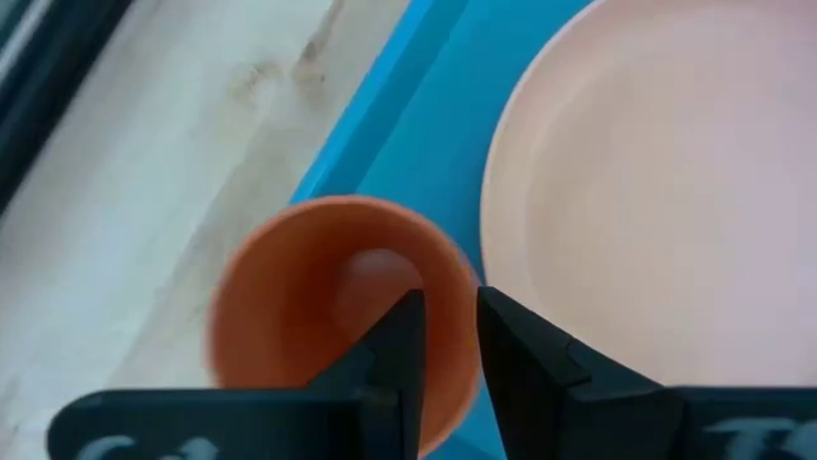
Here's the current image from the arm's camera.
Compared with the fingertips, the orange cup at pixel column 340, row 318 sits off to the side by 0.04 meters to the left.
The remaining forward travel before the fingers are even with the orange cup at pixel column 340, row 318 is 0.04 meters.
